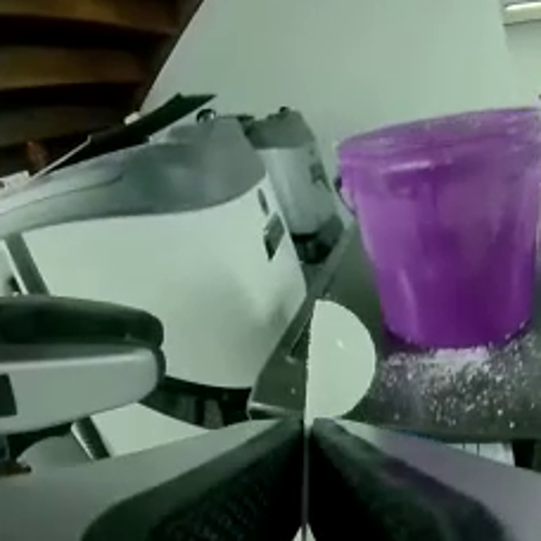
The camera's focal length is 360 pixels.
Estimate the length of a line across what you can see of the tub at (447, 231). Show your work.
True size ~ 13.2 cm
Opposite edges: (365, 236), (540, 225)
Apparent size = sqrt((540 - 365)**2 + (236 - 225)**2) = 175 px
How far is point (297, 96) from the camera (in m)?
1.555
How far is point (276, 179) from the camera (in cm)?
115.7
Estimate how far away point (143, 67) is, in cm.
163.5
